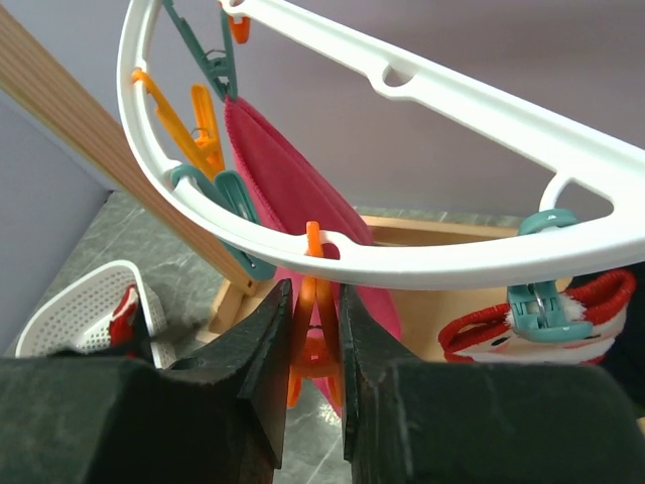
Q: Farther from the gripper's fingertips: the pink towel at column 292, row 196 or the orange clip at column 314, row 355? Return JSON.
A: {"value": "pink towel"}
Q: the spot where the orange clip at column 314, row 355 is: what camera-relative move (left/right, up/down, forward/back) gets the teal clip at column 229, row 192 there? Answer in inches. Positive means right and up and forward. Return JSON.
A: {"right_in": 2, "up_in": -2, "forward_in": -2}
